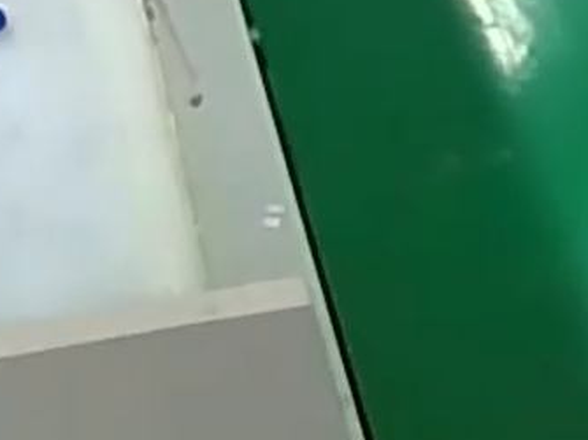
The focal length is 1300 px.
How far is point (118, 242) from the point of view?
449 mm

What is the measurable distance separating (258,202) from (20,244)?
0.282ft

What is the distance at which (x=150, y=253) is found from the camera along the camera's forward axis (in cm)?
44.7

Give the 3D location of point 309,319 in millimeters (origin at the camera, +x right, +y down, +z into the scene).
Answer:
(5, 33, 432)

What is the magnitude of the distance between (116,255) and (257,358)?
6.3 cm

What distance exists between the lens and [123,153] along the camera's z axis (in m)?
0.47

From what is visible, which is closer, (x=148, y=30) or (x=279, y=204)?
(x=279, y=204)

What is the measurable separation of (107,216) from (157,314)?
0.05 m

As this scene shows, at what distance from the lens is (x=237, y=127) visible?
0.49m

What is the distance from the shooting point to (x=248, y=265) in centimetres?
44.6

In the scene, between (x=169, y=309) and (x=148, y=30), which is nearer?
(x=169, y=309)

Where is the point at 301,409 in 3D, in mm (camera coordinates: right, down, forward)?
(2, 60, 413)

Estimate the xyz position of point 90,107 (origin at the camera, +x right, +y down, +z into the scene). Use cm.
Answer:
(-7.7, -4.3, 48.8)

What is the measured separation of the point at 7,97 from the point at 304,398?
0.17 metres

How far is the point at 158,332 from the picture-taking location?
427mm

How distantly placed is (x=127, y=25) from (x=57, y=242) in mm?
114

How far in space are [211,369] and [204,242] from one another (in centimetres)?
5.1

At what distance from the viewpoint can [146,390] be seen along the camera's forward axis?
0.41 meters

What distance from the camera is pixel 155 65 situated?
509 mm

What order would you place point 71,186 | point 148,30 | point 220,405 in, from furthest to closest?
1. point 148,30
2. point 71,186
3. point 220,405

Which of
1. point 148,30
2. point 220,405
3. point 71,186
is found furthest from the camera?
point 148,30

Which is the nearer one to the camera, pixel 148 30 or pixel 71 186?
pixel 71 186

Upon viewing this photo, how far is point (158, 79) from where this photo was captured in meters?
0.50
